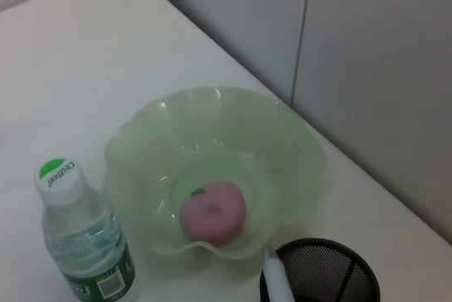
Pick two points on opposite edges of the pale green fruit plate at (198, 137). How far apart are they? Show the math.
Physical size ≈ 21.3 cm
Opposite edges: (107, 164), (320, 179)
Size in pixels = √((320 − 107)² + (179 − 164)²) = 214 px
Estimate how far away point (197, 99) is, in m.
0.56
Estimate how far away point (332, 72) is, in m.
0.52
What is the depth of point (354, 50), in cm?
48.0
